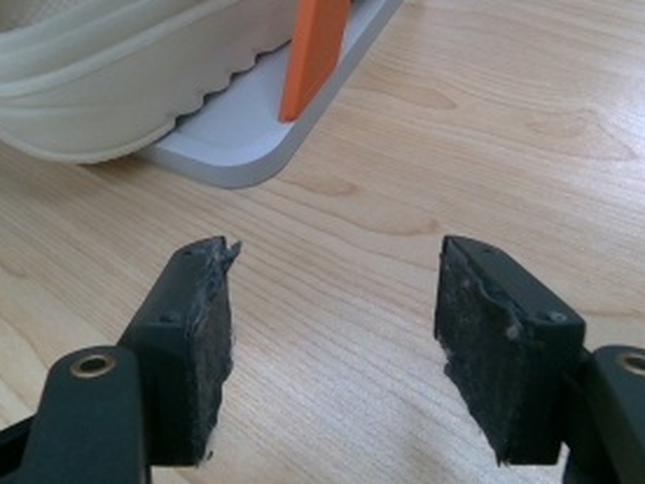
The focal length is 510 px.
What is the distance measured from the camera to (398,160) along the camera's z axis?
0.198 m

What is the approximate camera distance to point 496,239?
174 mm

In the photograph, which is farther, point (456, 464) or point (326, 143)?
point (326, 143)

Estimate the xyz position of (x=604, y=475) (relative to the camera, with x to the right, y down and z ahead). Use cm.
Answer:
(3.6, 3.0, 6.6)

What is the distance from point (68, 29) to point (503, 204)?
0.156m

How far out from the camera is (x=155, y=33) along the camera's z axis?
0.173 m

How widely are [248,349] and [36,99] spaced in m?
0.109

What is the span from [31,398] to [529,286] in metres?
0.151

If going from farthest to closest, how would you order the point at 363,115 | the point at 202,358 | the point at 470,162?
the point at 363,115, the point at 470,162, the point at 202,358

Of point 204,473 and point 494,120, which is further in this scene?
point 494,120

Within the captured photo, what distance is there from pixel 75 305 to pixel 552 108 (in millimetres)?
195

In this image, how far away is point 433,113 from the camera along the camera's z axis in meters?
0.210

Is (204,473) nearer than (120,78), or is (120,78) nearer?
(204,473)

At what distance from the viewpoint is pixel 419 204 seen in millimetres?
185

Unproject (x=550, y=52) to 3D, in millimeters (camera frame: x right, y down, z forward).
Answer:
(97, -81, 224)

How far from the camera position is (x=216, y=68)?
0.199m

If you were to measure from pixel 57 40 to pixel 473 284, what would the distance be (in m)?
0.148

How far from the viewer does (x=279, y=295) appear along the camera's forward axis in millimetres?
169

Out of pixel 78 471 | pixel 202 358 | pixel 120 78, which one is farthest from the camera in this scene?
pixel 120 78

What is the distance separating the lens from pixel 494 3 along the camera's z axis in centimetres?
24.8

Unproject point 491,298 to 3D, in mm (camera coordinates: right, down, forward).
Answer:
(27, 9, 82)

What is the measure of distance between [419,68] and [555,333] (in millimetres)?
178

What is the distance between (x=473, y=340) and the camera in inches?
3.50
